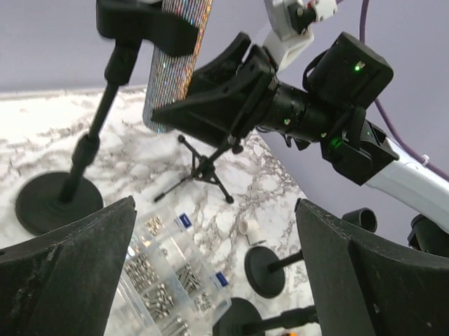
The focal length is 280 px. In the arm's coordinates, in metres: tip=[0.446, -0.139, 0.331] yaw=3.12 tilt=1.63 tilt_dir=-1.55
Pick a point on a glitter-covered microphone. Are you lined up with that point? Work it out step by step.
Glitter-covered microphone: pixel (170, 73)
Spot straight below the gripper: (66, 329)
Gap right in the image ≈ -0.036 m (as if seen from straight overhead; perspective puts the point's pixel right of the landing spot)
Gap up in the image ≈ 0.151 m
Image right, in the arm's axes = (cos(yaw), sin(yaw)) = (cos(3.12), sin(3.12)) = (-1.000, 0.022)
Image up, in the arm's axes = (-sin(yaw), cos(yaw)) = (-0.022, -1.000)
Move = gap right × image right + gap up × image up = -0.036 × (-1.000, 0.022) + 0.151 × (-0.022, -1.000) = (0.033, -0.152) m
Target = tip + move = (0.446, -0.139) + (0.033, -0.152) = (0.479, -0.291) m
Length of the move = √(0.033² + (-0.152)²) = 0.156 m
Lined up (within 0.02 m)? 0.156 ≥ 0.02, so no
